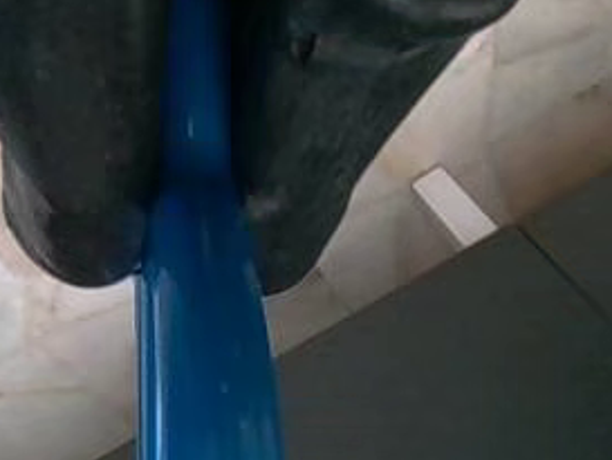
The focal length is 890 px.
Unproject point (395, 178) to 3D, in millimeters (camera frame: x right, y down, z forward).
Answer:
(93, -53, 1002)

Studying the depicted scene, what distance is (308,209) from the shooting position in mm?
82

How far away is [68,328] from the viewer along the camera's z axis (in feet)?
3.126

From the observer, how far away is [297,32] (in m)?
0.066

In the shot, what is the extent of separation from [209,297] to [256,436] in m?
0.012

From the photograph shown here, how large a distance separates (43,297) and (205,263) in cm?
89.0

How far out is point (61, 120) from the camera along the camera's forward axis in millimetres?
66

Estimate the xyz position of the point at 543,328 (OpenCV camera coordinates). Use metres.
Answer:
(0.175, 0.075, 0.700)

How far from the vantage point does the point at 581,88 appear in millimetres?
1030

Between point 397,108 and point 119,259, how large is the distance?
29 mm

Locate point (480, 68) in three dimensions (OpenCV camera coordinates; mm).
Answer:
(171, -159, 965)

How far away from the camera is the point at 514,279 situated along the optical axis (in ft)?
2.457

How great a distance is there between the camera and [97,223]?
0.252 feet

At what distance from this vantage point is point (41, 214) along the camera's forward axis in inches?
3.04

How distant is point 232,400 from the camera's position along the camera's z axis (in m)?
0.068
